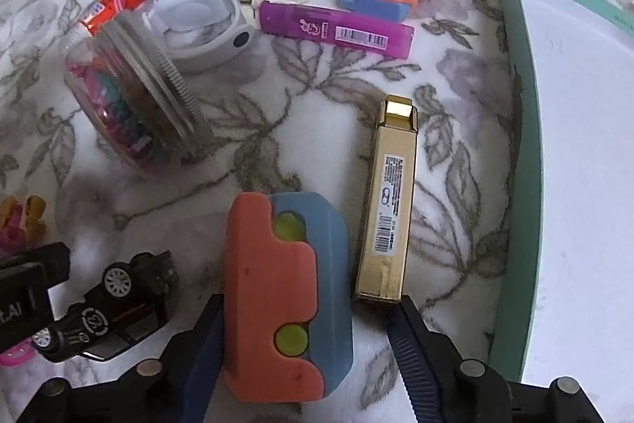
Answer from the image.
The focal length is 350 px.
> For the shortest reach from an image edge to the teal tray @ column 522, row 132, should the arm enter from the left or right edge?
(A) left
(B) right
B
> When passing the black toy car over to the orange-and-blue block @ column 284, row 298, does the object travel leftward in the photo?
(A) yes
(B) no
B
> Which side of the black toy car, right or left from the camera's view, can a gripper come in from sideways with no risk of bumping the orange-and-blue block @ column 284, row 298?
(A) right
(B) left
B
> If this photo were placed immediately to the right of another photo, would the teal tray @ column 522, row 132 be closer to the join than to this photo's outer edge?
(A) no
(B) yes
A
